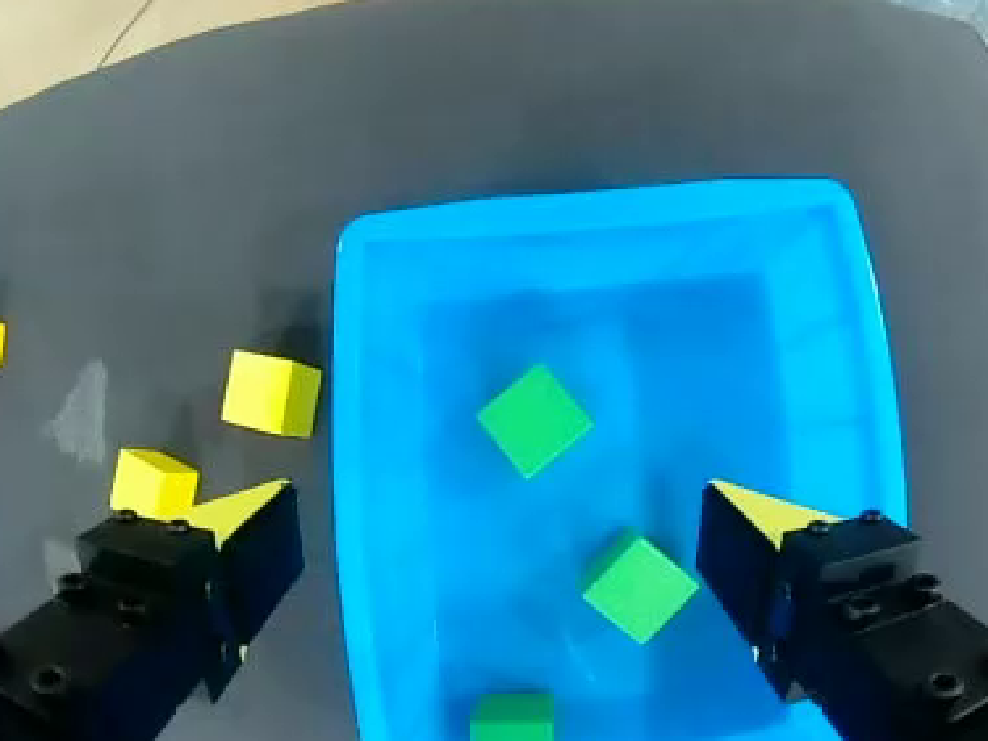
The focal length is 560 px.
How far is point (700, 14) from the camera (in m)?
0.267
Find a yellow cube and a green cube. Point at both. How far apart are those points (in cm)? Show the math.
Yellow cube: pixel (271, 395), depth ≈ 20.1 cm
Green cube: pixel (534, 419), depth ≈ 18.3 cm
Gap in the image plane ≈ 10.2 cm
Depth gap = 20.1 - 18.3 = 1.8 cm
Straight-line distance = √(gap in the image plane² + depth gap²) = √(10.2² + 1.8²) = 10.4 cm
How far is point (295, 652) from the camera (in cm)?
19.8
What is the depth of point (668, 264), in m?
0.205
